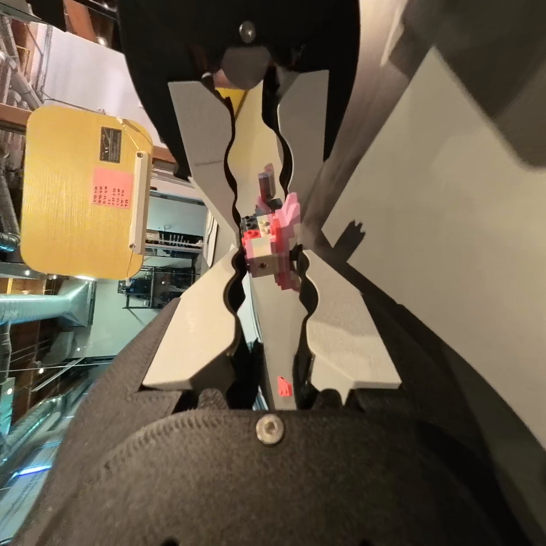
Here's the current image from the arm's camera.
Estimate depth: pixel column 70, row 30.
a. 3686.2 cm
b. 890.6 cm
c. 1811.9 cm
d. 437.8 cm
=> d
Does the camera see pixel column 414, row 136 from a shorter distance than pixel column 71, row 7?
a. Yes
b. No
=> a
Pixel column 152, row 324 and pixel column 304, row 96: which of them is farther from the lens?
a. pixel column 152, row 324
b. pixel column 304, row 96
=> b
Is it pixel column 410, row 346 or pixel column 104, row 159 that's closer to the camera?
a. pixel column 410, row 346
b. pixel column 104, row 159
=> a
